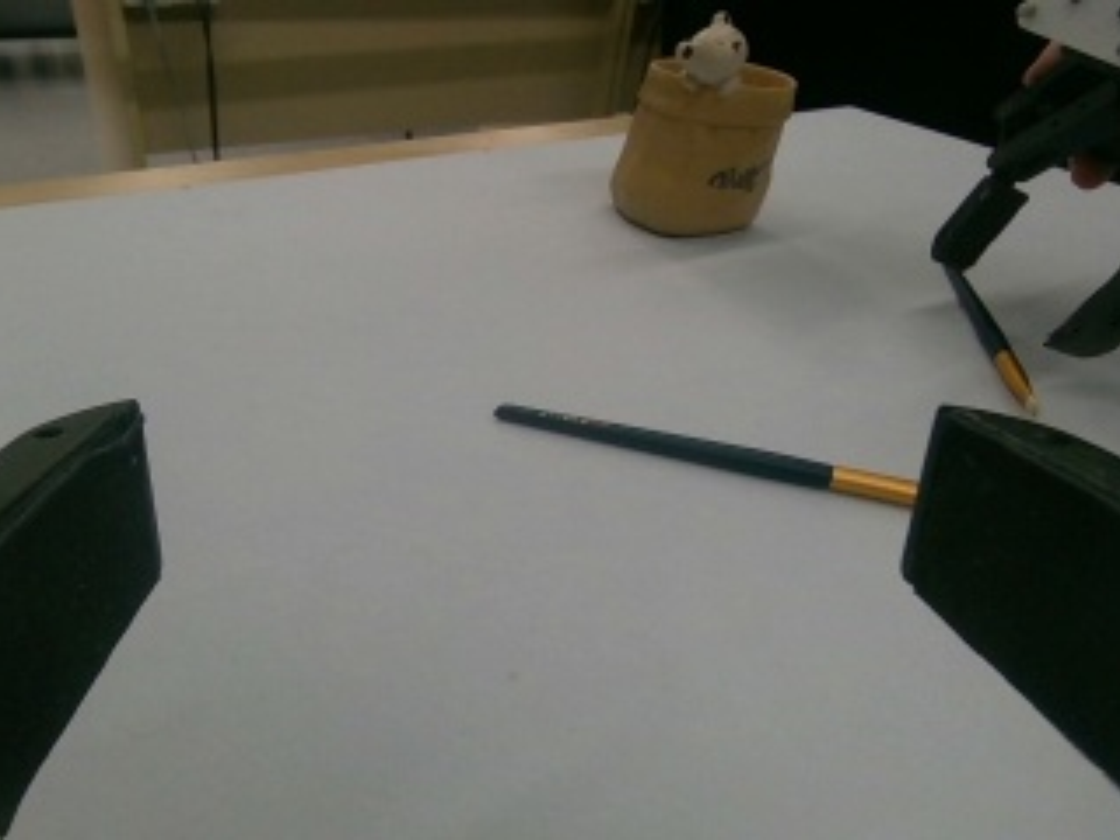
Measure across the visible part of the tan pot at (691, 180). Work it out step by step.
Real size ≈ 7.8 cm
Opposite edges: (633, 125), (773, 169)
Apparent size = sqrt((773 - 633)^2 + (169 - 125)^2) = 147 px
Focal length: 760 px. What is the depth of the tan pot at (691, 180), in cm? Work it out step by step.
Depth = focal length * real size / apparent size = 760 * 7.8 / 147 = 40.3 cm
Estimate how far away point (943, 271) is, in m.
0.397
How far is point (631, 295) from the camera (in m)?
0.348
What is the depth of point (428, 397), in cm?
27.2
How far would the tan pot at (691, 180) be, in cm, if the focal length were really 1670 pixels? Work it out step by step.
Depth = focal length * real size / apparent size = 1670 * 7.8 / 147 = 88.6 cm
